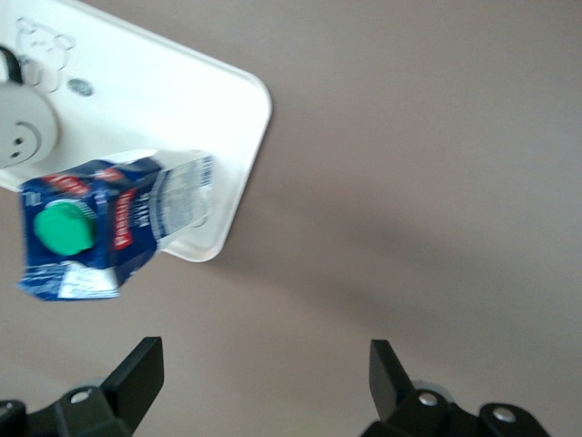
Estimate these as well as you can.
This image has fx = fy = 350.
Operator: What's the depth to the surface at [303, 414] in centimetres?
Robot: 48.5
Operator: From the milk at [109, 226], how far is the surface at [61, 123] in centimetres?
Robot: 24.7
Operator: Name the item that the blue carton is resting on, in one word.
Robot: Tray
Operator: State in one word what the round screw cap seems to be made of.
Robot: Plastic
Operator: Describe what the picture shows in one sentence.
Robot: A blue carton with a green cap rests on a white tray beside a white object with a smiley face, on a plain greyish-beige surface, with black gripper fingers at the bottom edge.
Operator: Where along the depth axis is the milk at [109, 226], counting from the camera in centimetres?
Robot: 22.1
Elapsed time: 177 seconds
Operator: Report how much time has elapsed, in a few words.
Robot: 177 seconds
